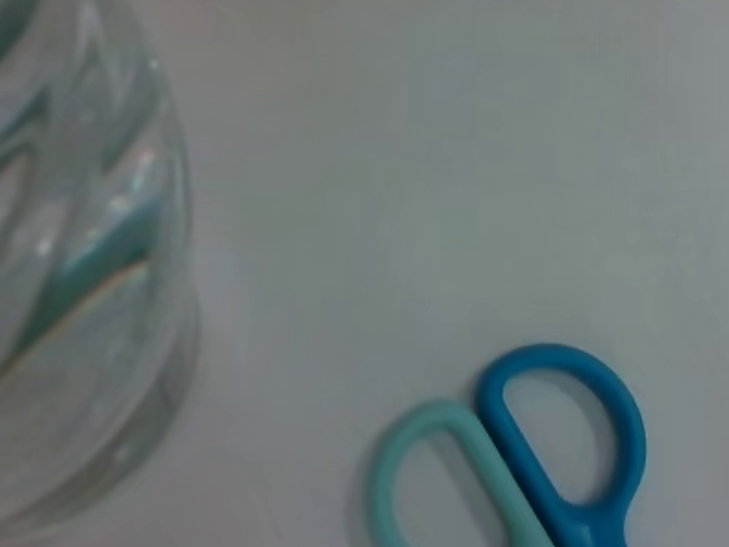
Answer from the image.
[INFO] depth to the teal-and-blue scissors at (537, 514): 20.3 cm
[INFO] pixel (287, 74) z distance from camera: 21.6 cm
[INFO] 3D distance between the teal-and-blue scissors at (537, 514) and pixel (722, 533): 3.6 cm
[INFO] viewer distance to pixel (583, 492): 20.6 cm
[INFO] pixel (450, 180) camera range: 21.6 cm
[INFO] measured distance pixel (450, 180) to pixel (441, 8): 3.6 cm
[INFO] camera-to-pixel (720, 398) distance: 21.4 cm
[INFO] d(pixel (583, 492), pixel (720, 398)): 3.3 cm
